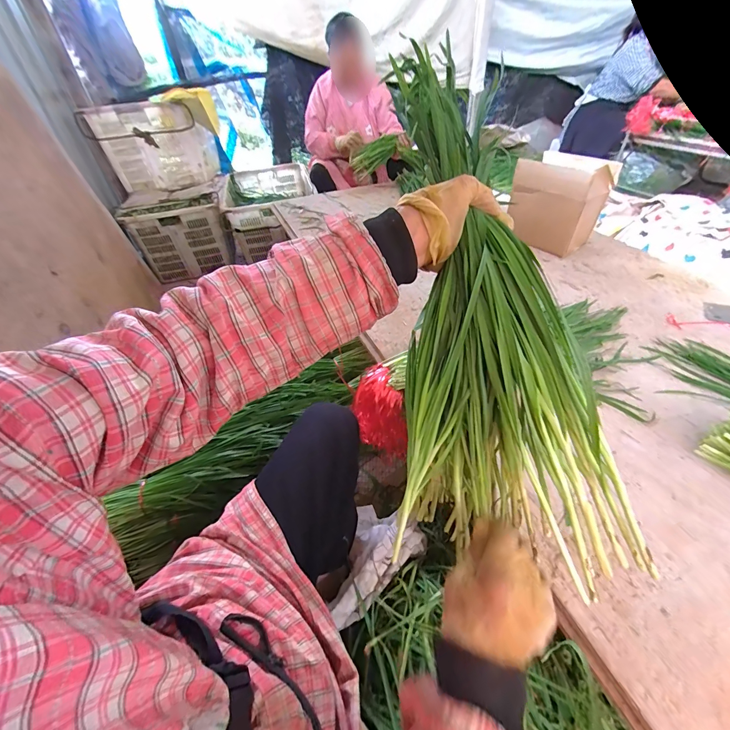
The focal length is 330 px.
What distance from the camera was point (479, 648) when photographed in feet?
0.773

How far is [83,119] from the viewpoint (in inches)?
56.54

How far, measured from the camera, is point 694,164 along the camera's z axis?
6.318 ft

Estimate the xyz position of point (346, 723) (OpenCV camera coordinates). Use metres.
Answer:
(-0.019, 0.370, 0.340)

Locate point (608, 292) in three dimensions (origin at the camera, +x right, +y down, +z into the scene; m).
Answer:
(0.616, -0.183, 0.831)

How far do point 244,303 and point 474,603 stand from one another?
0.294 m

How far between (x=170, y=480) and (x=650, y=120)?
9.305ft

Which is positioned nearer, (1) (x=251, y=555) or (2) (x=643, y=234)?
(1) (x=251, y=555)

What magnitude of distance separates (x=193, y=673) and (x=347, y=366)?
0.806m

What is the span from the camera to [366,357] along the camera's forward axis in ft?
3.373

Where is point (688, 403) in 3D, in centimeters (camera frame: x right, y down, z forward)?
(55.5, 6.6, 56.4)

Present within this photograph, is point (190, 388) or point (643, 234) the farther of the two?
point (643, 234)

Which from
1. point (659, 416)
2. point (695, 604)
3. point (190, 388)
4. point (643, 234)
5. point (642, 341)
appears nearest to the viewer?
point (190, 388)

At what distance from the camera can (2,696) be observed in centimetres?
14.3

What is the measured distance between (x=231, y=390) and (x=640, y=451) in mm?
597

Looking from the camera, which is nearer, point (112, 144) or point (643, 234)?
point (643, 234)

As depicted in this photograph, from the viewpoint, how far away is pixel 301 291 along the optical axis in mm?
279

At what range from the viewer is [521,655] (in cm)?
23.7

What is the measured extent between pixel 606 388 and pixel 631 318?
0.268 metres

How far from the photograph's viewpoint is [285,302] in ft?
0.898

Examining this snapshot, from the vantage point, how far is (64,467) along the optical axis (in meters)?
0.194

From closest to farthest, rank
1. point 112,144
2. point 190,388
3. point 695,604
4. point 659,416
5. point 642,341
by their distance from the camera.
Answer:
point 190,388, point 695,604, point 659,416, point 642,341, point 112,144

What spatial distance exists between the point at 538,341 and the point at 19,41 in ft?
4.990
